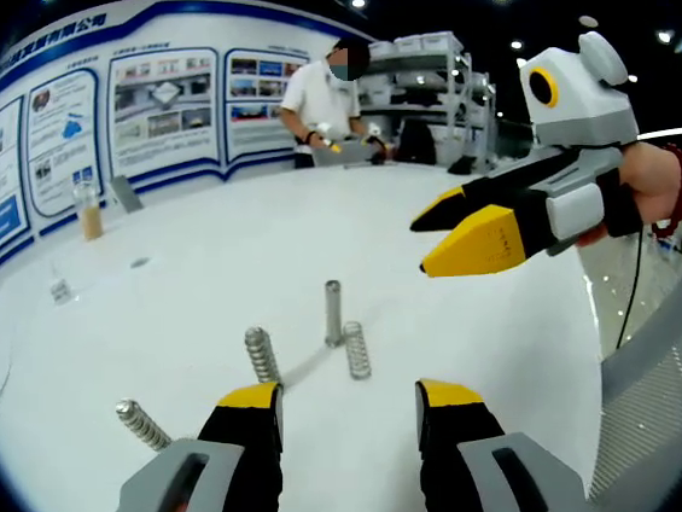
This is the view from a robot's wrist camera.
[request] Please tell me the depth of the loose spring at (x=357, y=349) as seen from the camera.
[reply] Seen from the camera, the loose spring at (x=357, y=349) lies at a depth of 0.191 m.
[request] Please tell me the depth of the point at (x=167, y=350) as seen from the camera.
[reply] Seen from the camera, the point at (x=167, y=350) lies at a depth of 0.185 m.
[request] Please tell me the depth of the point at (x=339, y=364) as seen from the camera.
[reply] Seen from the camera, the point at (x=339, y=364) lies at a depth of 0.186 m.
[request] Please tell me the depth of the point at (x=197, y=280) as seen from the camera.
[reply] Seen from the camera, the point at (x=197, y=280) lies at a depth of 0.296 m.
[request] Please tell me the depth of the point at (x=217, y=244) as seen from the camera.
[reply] Seen from the camera, the point at (x=217, y=244) lies at a depth of 0.401 m.
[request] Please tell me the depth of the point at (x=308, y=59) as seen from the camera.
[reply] Seen from the camera, the point at (x=308, y=59) lies at a depth of 2.139 m.
